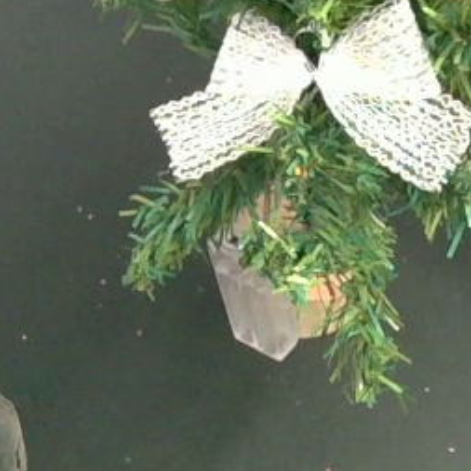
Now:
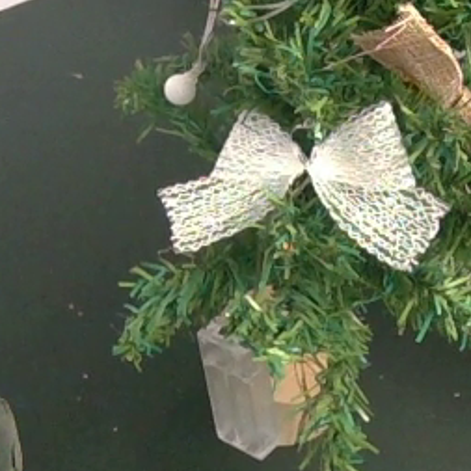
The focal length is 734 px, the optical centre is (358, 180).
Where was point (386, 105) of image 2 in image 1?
[403, 1]
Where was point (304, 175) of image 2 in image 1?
[312, 86]
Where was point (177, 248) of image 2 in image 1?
[178, 175]
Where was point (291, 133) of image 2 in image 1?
[294, 37]
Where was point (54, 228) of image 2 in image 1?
[52, 126]
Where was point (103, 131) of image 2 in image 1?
[90, 14]
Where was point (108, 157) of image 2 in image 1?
[99, 43]
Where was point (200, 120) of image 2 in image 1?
[190, 13]
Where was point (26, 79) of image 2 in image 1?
out of view
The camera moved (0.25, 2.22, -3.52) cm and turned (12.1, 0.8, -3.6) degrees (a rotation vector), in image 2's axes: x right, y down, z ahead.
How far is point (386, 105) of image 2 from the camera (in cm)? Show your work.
Same point in image 1: (403, 1)
Lens distortion: small
Without the rotation = (403, 1) rotated by (-12.1, -0.8, 3.6) degrees = (398, 162)
Shift in y = 162 - 105 = 57 px
Pixels from centre = 162 - 180 = -18 px
Depth = (focal length × move down - pixels from centre × move ahead) / shift = (734 × 2.22 - (-18) × (-3.52)) / 57 = (1629.48 - 63.36) / 57 = 1566.12 / 57 = 27.5 cm
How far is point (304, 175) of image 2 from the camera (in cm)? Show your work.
Same point in image 1: (312, 86)
Lens distortion: small
Without the rotation = (312, 86) rotated by (-12.1, -0.8, 3.6) degrees = (303, 239)
Shift in y = 239 - 175 = 64 px
Pixels from centre = 239 - 180 = 59 px
Depth = (focal length × move down - pixels from centre × move ahead) / shift = (734 × 2.22 - 59 × (-3.52)) / 64 = (1629.48 - (-207.68)) / 64 = 1837.16 / 64 = 28.7 cm
